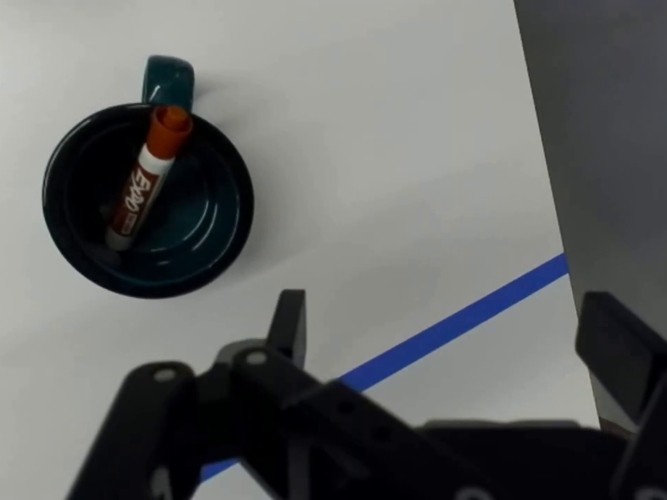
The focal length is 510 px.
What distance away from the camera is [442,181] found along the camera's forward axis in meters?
0.44

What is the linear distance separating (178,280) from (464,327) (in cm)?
29.3

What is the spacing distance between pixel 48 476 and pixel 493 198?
41.6 cm

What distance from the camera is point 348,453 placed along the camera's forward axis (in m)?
0.08

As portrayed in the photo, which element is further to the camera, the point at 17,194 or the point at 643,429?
the point at 17,194

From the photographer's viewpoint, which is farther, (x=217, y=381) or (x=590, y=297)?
(x=590, y=297)

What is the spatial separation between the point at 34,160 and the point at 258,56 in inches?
6.38

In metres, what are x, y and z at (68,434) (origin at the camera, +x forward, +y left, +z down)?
(0.360, 0.185, 0.129)

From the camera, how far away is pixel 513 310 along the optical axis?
500 millimetres

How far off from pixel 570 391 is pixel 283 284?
35.8cm

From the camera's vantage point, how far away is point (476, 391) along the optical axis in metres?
0.50

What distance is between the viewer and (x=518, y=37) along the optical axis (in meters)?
0.45

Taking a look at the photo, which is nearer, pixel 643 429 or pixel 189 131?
pixel 643 429

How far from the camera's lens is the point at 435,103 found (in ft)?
1.40

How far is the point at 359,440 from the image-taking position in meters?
0.08

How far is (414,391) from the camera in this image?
18.49 inches

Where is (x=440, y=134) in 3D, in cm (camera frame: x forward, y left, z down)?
(43.4, -9.2, -9.9)

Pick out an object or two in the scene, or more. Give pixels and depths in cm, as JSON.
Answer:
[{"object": "marker", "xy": [144, 177], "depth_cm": 27.4}]
